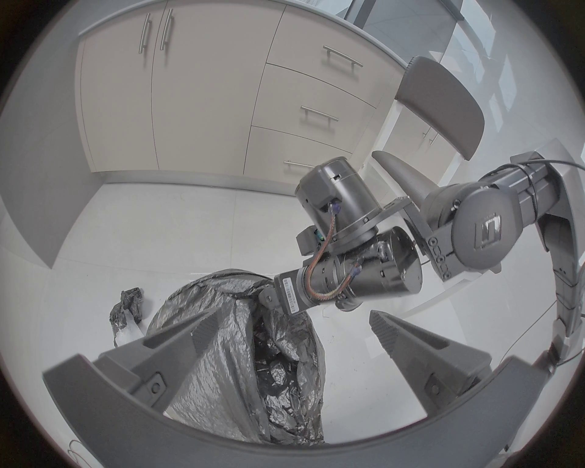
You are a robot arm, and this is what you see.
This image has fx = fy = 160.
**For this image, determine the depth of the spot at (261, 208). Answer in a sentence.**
The spot at (261, 208) is at a depth of 0.721 meters.

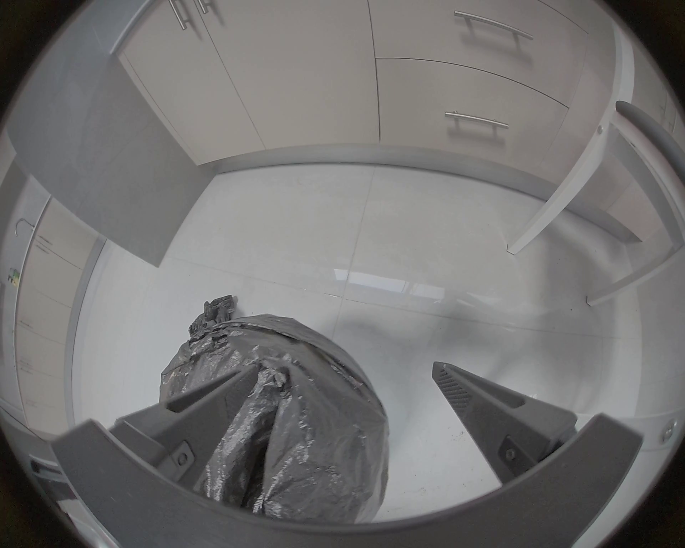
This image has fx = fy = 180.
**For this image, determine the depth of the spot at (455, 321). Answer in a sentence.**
The spot at (455, 321) is at a depth of 0.346 meters.

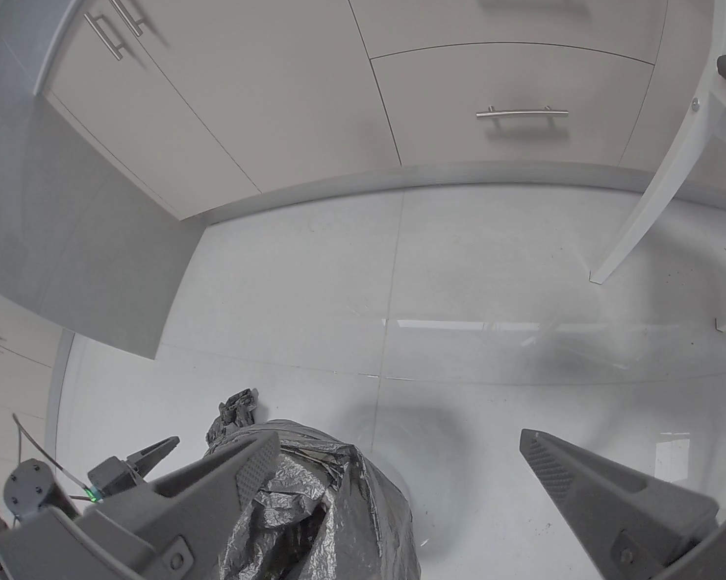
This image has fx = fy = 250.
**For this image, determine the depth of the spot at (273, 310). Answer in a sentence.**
The spot at (273, 310) is at a depth of 0.595 meters.

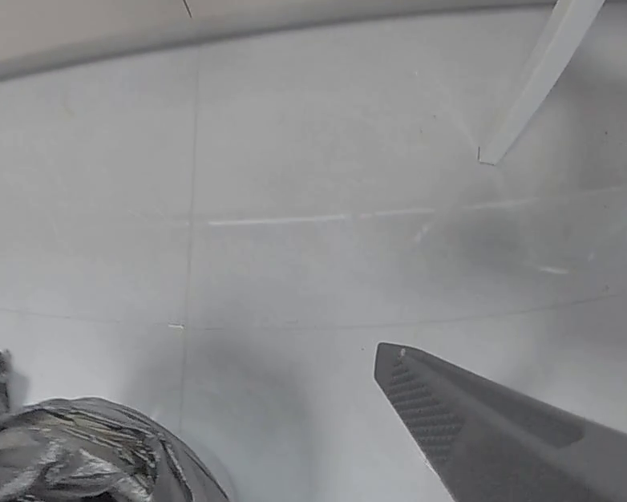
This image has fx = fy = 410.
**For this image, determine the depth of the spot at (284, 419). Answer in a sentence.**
The spot at (284, 419) is at a depth of 0.503 meters.

